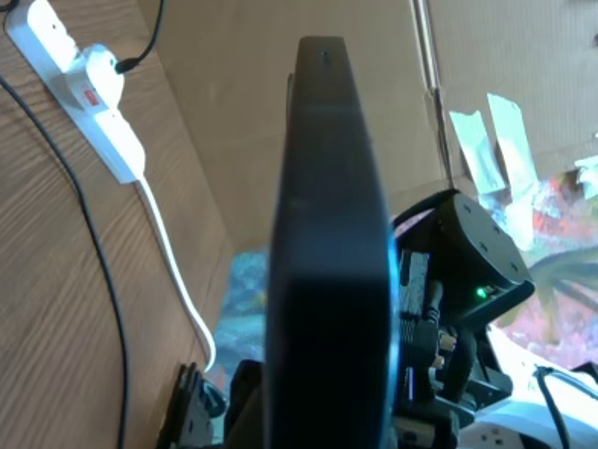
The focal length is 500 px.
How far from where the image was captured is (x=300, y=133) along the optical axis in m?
0.07

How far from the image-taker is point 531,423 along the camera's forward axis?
14.39 inches

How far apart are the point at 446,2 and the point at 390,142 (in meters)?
0.24

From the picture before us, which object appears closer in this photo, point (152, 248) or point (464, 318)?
point (464, 318)

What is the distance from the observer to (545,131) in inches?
35.76

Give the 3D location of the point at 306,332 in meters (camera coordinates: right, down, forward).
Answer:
(0.001, 0.011, 0.051)

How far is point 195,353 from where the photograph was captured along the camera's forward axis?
26.25 inches

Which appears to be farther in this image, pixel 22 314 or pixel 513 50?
pixel 513 50

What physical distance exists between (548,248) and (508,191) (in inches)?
6.96

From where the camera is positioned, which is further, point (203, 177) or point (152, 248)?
point (203, 177)

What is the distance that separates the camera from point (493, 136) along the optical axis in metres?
0.91

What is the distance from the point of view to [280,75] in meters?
0.85

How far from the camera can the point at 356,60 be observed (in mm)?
848

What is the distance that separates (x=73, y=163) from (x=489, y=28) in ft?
2.27

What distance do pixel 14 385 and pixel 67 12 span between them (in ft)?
1.37

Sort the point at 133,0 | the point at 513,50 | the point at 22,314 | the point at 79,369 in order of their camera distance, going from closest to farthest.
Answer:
1. the point at 22,314
2. the point at 79,369
3. the point at 133,0
4. the point at 513,50

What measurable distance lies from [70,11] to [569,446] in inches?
25.64

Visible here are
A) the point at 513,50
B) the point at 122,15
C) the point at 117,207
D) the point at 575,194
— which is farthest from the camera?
the point at 575,194

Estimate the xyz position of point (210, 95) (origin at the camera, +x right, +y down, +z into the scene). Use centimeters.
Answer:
(-15.5, -22.6, 86.8)

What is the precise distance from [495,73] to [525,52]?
0.189 feet

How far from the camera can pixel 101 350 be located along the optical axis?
451 millimetres

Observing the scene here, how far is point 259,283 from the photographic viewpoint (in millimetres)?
1043

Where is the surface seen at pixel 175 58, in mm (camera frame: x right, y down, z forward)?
(-209, -281, 841)
